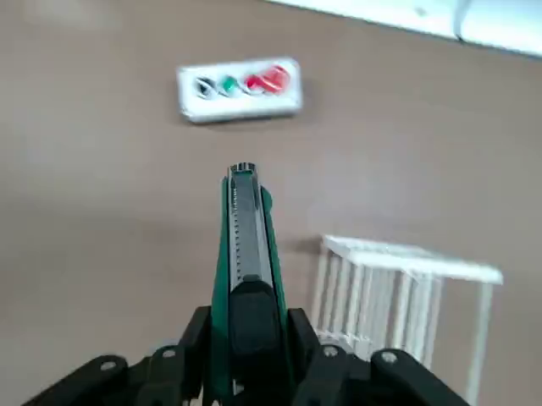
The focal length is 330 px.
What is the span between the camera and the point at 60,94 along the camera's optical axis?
524mm

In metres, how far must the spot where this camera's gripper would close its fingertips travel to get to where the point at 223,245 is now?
0.040

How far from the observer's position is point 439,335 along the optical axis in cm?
54.4

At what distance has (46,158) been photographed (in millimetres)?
523

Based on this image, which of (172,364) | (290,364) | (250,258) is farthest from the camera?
(250,258)

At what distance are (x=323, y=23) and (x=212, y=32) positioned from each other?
184 millimetres

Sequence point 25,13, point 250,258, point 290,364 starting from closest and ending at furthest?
point 290,364 < point 250,258 < point 25,13

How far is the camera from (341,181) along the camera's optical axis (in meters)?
0.541

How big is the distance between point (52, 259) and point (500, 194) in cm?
74.8

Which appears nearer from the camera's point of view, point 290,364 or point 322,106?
point 290,364

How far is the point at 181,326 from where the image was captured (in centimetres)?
53.0

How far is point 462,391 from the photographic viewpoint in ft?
1.787

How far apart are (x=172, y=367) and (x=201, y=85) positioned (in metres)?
0.439

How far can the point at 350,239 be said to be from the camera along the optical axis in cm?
53.5

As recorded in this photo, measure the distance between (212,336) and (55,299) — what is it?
0.511 m

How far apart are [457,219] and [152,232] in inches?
19.94

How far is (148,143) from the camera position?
20.87 inches

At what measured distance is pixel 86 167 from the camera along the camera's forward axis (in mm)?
526

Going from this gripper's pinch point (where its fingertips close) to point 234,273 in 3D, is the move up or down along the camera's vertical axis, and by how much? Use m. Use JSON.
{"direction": "up", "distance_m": 0.022}

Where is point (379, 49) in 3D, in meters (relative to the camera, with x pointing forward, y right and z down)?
(0.545, 0.180, -0.260)

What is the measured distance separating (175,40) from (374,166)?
1.270 ft

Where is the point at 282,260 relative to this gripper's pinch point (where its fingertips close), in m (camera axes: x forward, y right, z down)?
(0.380, 0.025, 0.036)

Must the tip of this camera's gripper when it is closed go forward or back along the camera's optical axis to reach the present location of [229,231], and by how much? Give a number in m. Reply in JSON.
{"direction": "forward", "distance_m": 0.024}

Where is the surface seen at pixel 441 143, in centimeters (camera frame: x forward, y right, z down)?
(54.7, 28.5, -10.3)

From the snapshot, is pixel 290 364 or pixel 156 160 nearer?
pixel 290 364

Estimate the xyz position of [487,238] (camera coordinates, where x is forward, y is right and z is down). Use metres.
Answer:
(0.549, 0.363, 0.058)
